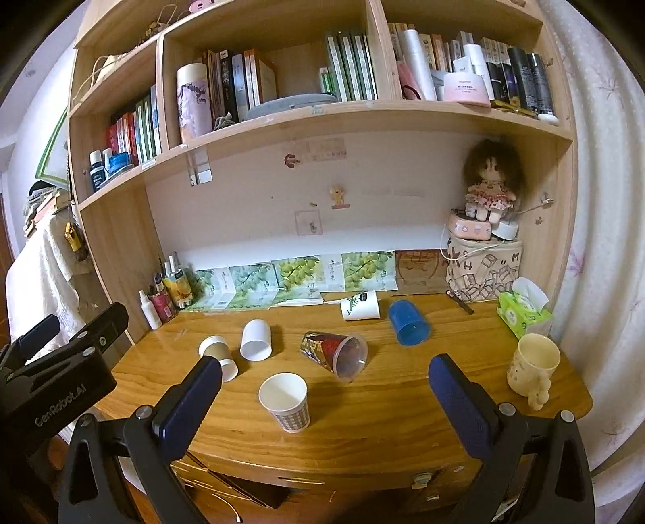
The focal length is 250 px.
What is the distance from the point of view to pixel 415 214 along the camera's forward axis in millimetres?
634

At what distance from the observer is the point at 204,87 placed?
30.8 cm

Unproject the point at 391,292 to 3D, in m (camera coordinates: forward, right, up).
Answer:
(0.687, 0.182, -0.022)

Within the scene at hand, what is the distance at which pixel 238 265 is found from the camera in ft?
2.487

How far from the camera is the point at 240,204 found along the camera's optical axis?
0.665 meters

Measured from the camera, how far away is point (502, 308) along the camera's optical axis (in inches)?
19.18

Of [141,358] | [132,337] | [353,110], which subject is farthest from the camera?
[132,337]

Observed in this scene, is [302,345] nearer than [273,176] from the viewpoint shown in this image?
Yes

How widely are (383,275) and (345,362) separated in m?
0.362

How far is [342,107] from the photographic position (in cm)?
28.5

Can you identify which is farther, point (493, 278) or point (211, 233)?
point (211, 233)

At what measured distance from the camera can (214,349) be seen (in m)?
0.459

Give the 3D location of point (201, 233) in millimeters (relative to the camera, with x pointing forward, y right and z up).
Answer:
(717, -400, 162)

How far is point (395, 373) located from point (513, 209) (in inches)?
19.38

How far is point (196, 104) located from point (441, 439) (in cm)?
68.5

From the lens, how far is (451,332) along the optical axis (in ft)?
1.642

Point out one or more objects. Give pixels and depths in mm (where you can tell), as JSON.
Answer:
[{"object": "white printed cup", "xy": [360, 305], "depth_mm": 559}, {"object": "brown paper cup", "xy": [219, 356]}, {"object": "checked paper cup", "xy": [286, 403], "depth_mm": 319}, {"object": "blue cup", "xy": [408, 322], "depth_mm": 473}, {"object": "green tissue pack", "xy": [521, 308], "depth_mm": 420}, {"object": "cream mug", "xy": [532, 364], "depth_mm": 278}]

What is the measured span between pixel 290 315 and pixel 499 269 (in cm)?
56.7
